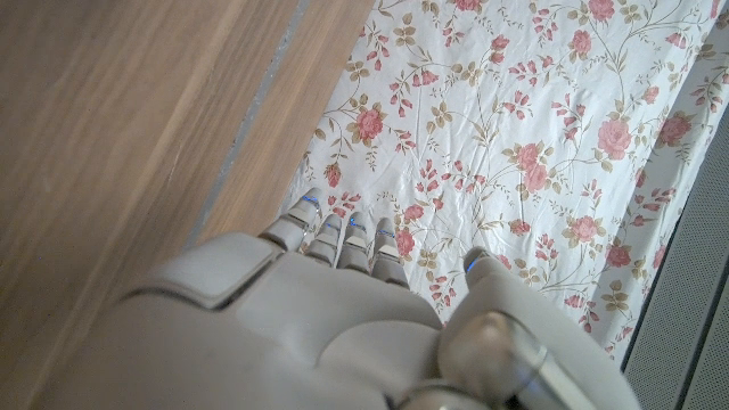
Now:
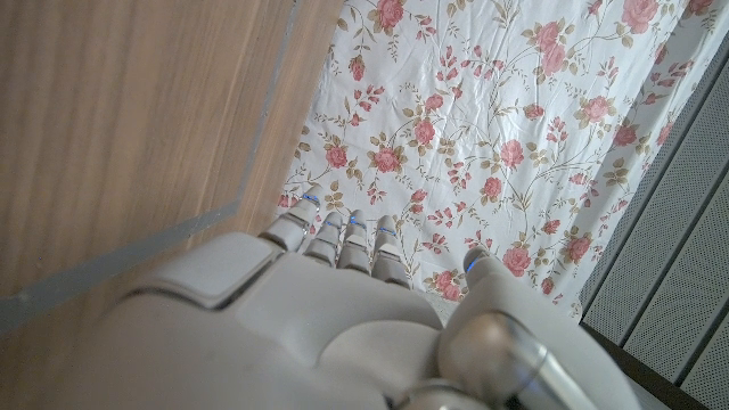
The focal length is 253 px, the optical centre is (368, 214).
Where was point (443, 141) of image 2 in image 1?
[424, 253]
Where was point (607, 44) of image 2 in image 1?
[588, 168]
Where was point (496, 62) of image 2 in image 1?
[477, 177]
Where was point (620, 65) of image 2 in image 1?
[603, 187]
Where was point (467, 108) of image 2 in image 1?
[449, 220]
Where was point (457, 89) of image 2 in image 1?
[438, 201]
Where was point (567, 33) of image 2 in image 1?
[547, 155]
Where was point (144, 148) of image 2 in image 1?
out of view
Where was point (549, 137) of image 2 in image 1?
[538, 254]
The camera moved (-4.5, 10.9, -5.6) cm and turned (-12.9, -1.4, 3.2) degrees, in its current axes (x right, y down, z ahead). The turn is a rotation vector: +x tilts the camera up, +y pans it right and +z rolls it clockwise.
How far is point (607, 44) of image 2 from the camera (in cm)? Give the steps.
In image 1: (588, 168)
Lens distortion: small, but non-square pixels can throw off triangulation
Depth by eye ≈ 58.7 cm
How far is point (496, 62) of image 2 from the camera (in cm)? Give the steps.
In image 1: (477, 177)
Lens distortion: small, but non-square pixels can throw off triangulation
Depth by eye ≈ 58.3 cm
